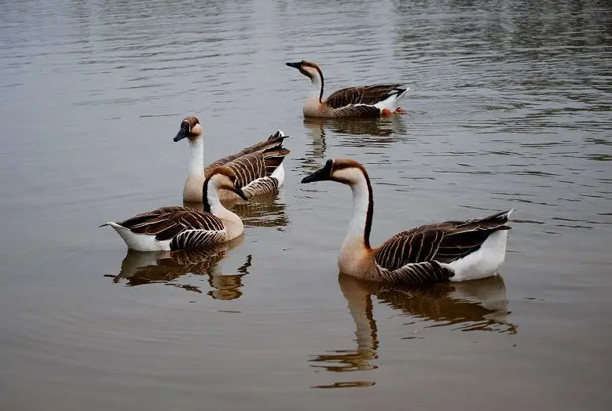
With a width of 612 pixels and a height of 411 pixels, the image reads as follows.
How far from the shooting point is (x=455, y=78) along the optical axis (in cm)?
2220

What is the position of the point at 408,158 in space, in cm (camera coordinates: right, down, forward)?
(176, -80, 1529)

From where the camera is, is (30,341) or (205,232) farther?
(205,232)

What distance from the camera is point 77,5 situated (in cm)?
4762

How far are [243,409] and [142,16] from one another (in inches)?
1444

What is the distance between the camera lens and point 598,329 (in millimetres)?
8078

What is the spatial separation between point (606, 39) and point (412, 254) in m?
19.3

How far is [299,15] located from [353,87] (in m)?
20.2

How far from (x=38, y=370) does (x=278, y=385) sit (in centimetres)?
218

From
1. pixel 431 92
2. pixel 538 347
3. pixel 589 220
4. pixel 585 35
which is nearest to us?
pixel 538 347

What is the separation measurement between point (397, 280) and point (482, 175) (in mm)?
4541

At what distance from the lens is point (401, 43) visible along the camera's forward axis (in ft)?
94.1

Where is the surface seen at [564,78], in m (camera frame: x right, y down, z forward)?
(6.16, -3.04, 21.20)

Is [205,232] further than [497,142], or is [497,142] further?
[497,142]

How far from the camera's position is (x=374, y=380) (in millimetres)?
7395

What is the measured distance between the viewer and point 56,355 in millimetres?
8125

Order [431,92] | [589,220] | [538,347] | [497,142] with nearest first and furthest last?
[538,347]
[589,220]
[497,142]
[431,92]

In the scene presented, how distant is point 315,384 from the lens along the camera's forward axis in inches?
290

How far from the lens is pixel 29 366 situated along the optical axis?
26.0 ft

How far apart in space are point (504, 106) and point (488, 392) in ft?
41.4

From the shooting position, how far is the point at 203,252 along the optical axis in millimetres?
11453

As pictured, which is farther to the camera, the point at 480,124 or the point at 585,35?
the point at 585,35

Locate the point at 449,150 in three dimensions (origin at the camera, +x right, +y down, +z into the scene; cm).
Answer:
(252, -97, 1559)
